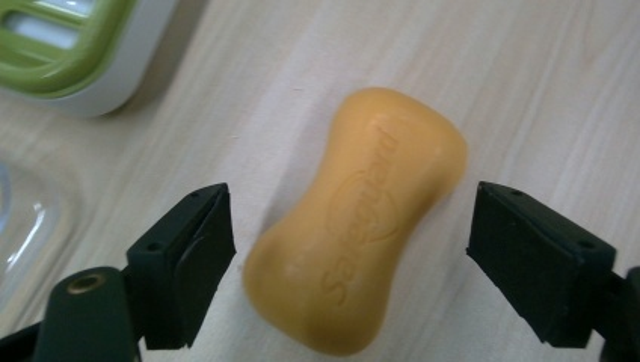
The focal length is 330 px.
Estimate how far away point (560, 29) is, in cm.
14.8
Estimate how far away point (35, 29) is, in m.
0.139
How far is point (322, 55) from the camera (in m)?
0.147
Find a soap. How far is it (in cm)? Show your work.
Pixel: (360, 219)
Edge pixels: (289, 335), (421, 104)
Apparent size = sqrt((421 - 289)**2 + (335 - 104)**2) = 266 px
Actual size ~ 8.9 cm
Distance = focal length * actual size / apparent size = 330 * 8.9 / 266 = 11.0 cm
